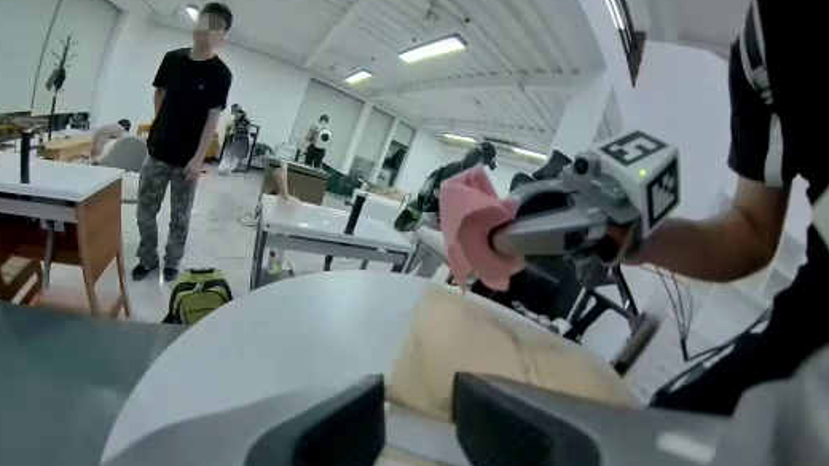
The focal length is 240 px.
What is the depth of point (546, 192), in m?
0.23
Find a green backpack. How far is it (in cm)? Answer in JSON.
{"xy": [203, 292], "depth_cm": 90.1}
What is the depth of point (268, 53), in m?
3.63
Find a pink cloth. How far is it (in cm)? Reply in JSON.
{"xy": [471, 206], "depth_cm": 18.0}
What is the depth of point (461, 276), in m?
0.22
